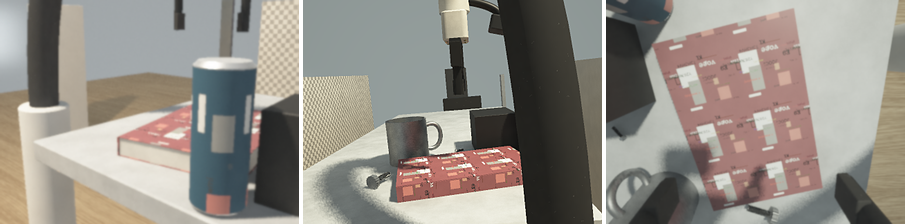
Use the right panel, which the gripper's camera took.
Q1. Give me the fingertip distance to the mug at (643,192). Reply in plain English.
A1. Around 0.200m, I'd say.

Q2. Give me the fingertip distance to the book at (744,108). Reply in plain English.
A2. Around 0.130m, I'd say.

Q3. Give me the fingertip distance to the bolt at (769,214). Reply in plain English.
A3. Around 0.212m, I'd say.

